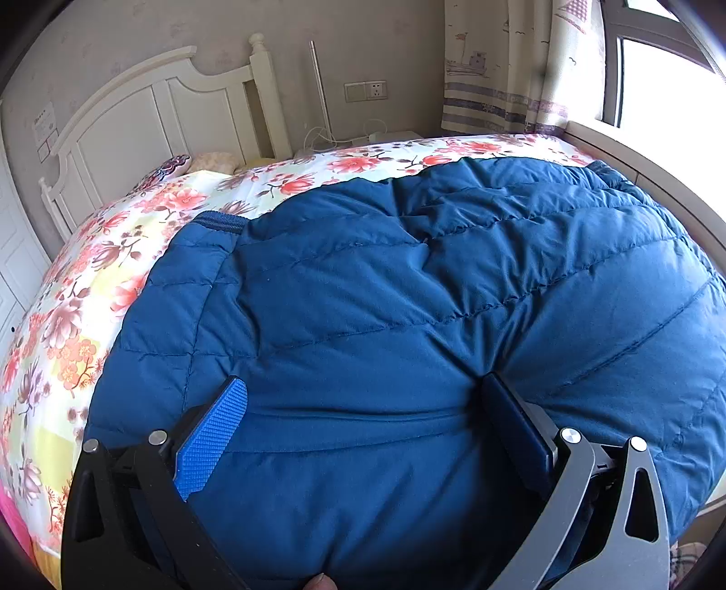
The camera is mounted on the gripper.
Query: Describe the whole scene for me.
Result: A gripper with two dark jaws is holding a puffy blue quilted item in a bedroom. Behind it is a bed with floral bedding and a pale headboard. A curtain hangs beside a bright window on the right.
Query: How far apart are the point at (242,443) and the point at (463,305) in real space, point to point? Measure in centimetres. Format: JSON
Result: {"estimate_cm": 11.2}
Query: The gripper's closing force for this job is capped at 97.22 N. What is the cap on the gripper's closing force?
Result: 97.22 N
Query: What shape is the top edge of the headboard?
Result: Curved, rising in an arch
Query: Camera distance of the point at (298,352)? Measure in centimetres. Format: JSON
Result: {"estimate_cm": 11.8}
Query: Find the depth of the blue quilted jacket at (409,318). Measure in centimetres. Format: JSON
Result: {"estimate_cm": 11.9}
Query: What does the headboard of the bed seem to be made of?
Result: Painted wood
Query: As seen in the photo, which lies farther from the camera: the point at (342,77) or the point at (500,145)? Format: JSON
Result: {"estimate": "point at (342,77)"}
